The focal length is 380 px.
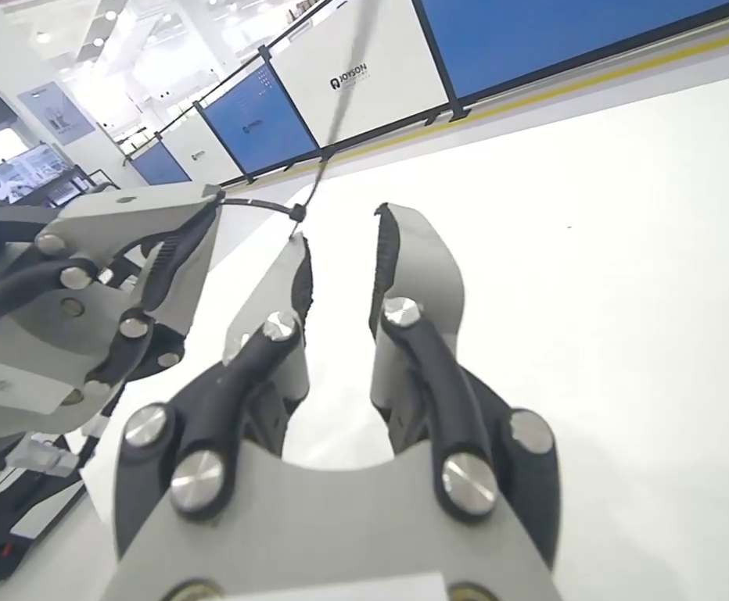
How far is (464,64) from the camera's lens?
1.99 meters

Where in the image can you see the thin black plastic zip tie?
(263,207)

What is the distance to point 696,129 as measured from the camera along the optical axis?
30.0cm

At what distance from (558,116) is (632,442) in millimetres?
1902

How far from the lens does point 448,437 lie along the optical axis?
0.07 meters

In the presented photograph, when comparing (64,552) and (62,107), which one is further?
(62,107)

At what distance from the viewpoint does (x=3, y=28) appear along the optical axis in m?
3.22

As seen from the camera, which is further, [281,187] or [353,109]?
[281,187]

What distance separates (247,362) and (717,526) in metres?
0.19

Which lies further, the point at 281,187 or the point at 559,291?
the point at 281,187

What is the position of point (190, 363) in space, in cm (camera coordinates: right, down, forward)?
(-20.7, 7.2, 42.6)

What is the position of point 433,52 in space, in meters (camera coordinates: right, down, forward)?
(0.446, -1.556, 1.996)

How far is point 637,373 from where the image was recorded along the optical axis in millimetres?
203

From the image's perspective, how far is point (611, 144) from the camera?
342 millimetres

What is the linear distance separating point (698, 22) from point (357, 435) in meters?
2.33

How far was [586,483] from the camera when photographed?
18.3cm

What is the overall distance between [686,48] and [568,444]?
7.206 ft

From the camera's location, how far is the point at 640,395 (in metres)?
0.20
